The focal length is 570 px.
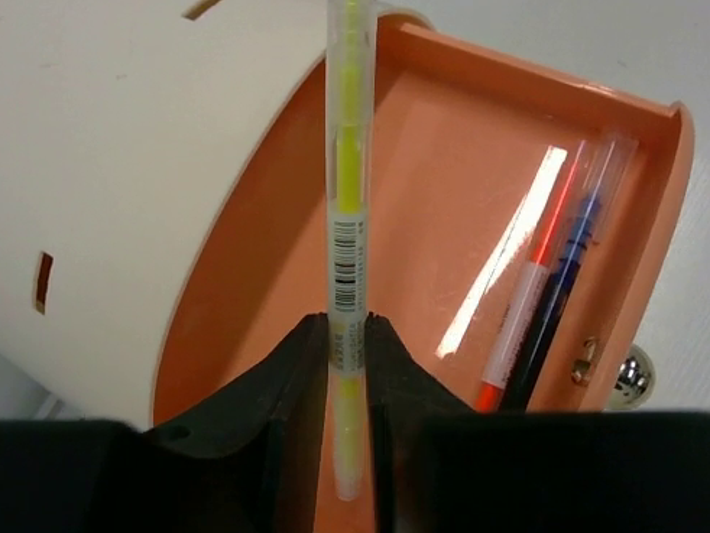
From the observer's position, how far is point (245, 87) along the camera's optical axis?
182mm

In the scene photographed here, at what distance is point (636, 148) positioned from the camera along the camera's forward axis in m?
0.210

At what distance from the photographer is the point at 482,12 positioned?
17.53 inches

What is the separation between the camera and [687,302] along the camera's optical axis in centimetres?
35.6

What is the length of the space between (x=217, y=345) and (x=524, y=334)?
0.398 ft

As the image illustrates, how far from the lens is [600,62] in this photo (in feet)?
1.341

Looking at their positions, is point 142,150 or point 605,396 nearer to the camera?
point 605,396

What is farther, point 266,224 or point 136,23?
point 266,224

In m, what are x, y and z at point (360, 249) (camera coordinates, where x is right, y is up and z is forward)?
(0.001, 0.004, 0.131)

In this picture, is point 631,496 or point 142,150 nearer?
point 631,496

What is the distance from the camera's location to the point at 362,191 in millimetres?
127

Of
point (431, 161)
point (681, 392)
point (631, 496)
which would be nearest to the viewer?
point (631, 496)

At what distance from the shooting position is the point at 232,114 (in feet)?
0.584

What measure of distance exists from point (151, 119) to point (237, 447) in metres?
0.149

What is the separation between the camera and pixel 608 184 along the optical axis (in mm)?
211

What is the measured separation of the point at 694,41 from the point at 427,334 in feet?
1.096

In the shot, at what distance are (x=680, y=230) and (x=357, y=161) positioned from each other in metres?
0.324

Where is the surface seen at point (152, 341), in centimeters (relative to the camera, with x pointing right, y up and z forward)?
(-6.2, -2.3, 17.4)

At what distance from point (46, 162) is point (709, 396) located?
14.70 inches

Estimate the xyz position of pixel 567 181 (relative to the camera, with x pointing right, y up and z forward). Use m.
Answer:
(0.083, 0.033, 0.217)

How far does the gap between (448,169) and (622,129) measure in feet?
0.220

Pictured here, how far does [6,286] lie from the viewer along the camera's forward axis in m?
0.206

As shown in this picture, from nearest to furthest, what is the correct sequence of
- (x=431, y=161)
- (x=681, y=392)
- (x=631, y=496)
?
(x=631, y=496) < (x=431, y=161) < (x=681, y=392)
